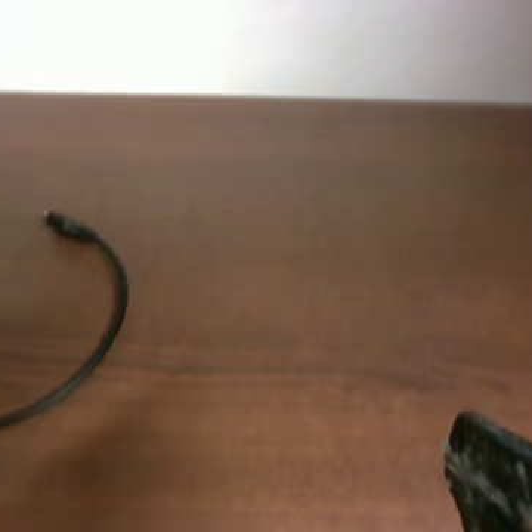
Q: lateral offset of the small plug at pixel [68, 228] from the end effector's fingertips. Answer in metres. left: 0.118
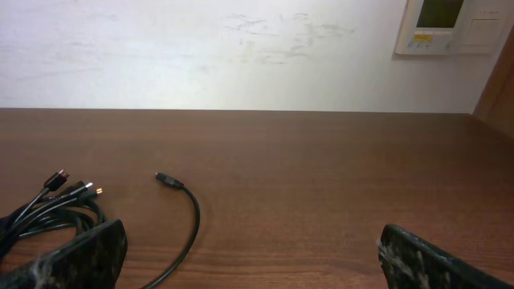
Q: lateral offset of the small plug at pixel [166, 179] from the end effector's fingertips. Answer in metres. left: 0.127
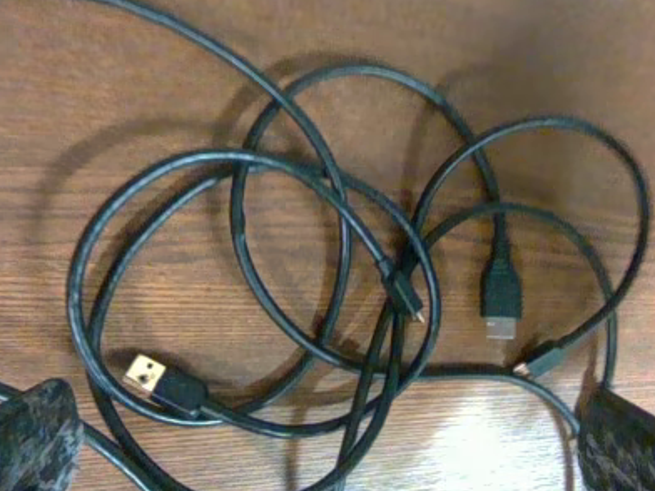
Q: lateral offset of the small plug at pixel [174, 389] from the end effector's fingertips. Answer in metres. left: 0.066
